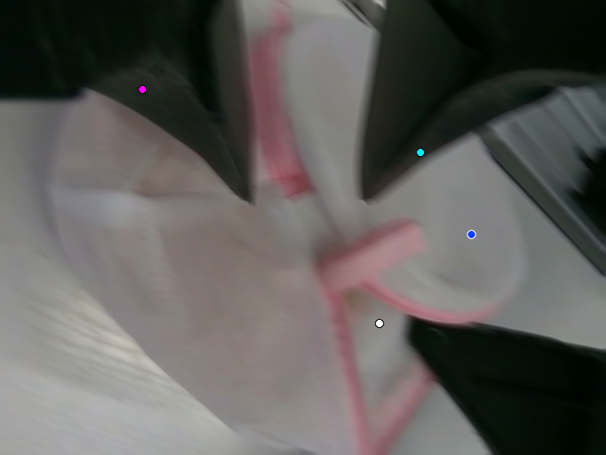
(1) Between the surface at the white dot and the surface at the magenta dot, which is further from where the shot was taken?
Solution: surface at the white dot
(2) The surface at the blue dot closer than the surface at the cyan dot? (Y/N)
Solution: N.
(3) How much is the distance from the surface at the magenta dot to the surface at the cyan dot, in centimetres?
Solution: 5.8
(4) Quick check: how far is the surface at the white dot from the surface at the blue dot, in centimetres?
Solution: 5.6
